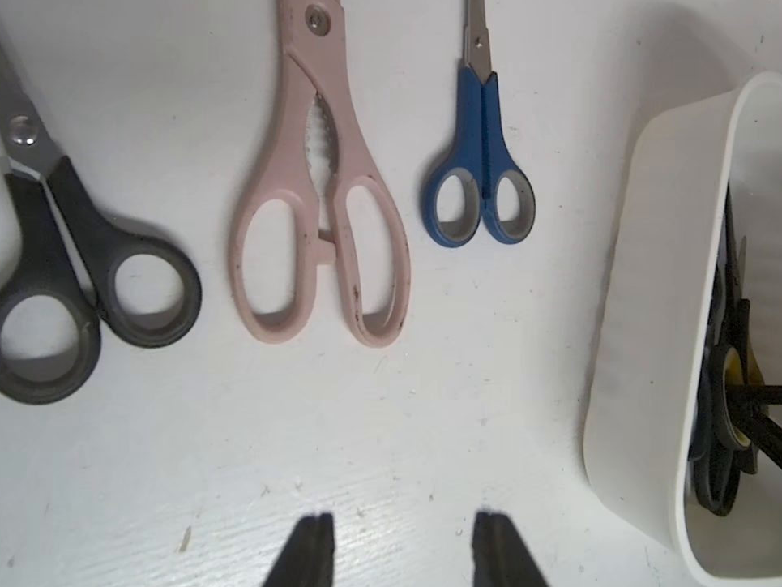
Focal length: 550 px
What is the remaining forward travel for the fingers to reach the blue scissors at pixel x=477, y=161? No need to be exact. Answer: about 18 centimetres
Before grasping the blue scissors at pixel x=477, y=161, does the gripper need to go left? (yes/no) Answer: no
